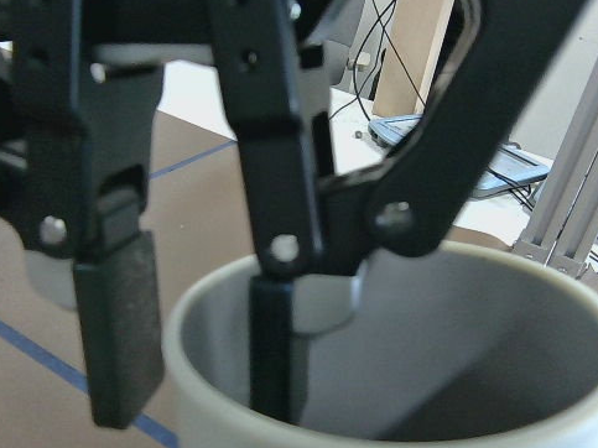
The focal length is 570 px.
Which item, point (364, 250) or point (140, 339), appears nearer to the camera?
point (364, 250)

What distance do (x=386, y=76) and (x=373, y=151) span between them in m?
0.24

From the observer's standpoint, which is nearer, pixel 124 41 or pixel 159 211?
pixel 124 41

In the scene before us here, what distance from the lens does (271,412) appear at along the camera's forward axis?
0.399ft

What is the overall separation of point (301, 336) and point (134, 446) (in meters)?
0.26

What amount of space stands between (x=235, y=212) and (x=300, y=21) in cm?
49.1

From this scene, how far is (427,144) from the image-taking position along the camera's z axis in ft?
0.30

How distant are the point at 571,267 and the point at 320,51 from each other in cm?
52.1

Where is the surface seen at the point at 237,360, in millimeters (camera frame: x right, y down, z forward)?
(-15, 34, 142)

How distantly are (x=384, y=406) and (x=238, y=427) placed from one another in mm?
84

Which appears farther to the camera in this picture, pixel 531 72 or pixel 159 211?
pixel 159 211

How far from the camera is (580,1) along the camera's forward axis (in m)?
0.08

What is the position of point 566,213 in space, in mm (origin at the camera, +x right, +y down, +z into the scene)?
(254, -10, 539)

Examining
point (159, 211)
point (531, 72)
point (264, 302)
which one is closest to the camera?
point (531, 72)

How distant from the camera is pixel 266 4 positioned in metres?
0.09

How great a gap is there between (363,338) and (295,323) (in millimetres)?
57

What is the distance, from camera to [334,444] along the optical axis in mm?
91

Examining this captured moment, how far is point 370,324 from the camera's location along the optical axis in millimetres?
162

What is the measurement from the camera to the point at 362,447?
0.09 m

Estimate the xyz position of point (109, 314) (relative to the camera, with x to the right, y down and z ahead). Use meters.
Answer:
(-0.038, 0.018, 0.115)

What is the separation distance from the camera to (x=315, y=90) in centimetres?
11.0

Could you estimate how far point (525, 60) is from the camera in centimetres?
8.5

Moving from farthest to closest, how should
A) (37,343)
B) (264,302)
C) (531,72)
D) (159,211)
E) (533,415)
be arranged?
(159,211)
(37,343)
(533,415)
(264,302)
(531,72)
